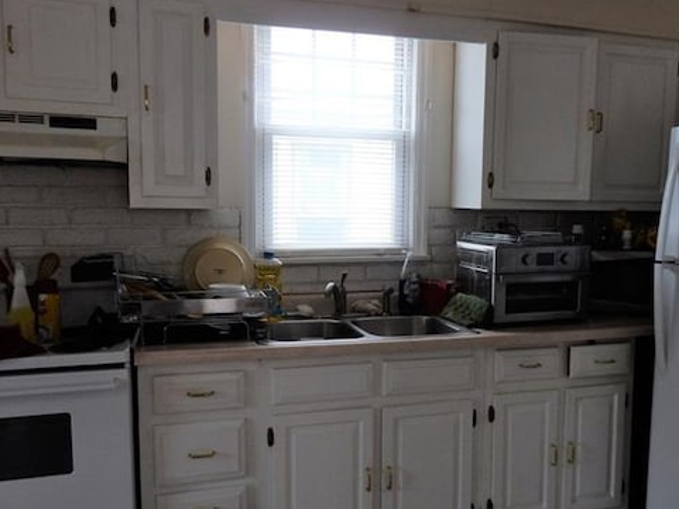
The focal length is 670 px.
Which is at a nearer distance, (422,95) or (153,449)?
(153,449)

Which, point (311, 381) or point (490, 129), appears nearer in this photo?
point (311, 381)

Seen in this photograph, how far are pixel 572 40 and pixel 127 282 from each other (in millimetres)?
2092

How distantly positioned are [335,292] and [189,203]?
0.74m

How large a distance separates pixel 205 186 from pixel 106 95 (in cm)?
46

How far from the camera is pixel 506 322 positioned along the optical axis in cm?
266

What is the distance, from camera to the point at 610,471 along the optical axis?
2.68m

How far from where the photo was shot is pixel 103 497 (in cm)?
213

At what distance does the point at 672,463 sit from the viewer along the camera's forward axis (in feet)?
7.90

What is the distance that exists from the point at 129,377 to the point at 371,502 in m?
0.99

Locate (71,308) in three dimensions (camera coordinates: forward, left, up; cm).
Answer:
(267, 105, -21)

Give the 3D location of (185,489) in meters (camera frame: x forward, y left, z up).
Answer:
(2.27, 0.52, -0.80)

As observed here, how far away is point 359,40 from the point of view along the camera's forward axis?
302 centimetres

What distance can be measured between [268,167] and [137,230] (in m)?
0.62

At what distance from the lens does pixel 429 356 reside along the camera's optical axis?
2432 millimetres

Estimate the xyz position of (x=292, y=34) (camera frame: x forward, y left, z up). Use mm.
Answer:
(2947, 199, 957)

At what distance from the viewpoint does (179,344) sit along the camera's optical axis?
2.34 metres

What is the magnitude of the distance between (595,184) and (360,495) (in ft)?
5.59

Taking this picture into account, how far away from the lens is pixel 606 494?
2.69 metres

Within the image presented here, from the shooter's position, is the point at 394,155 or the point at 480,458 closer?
the point at 480,458

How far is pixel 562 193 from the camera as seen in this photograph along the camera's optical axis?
292 centimetres
